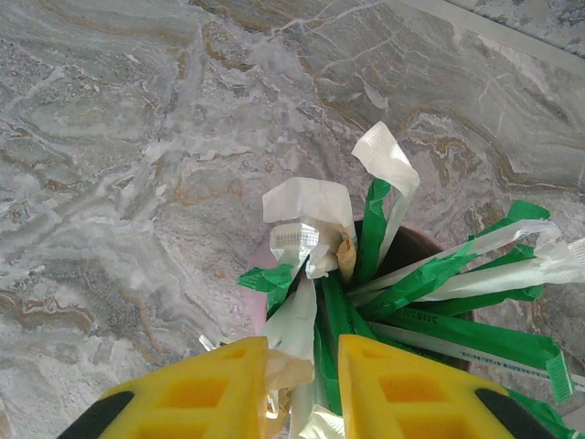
1. For the shortest reach from an image edge to the wrapped straws seen at <430, 275>, should the arm enter from the right or left edge?
right
2. Gripper yanks the wrapped straws seen at <430, 275> sideways, camera view: which way does it go, right or left?
left
